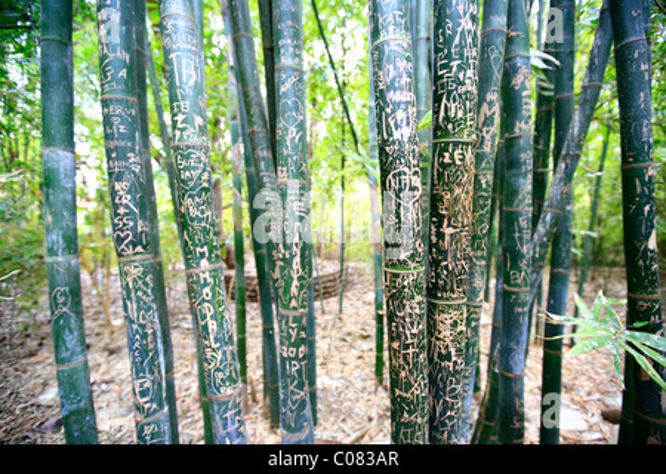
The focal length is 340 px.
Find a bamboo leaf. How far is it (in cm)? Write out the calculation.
Position in the image: (589, 345)
Edge pixels: (567, 353), (610, 339)
Size in the image = sqrt((610 - 567)^2 + (353 - 339)^2) = 45 px
Actual size ≈ 11.0 cm
Distance from the camera = focal length * actual size / size in the image = 340 * 11.0 / 45 = 83.1 cm
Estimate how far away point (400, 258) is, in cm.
87.5
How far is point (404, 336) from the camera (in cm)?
89.2
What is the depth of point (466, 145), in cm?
87.6
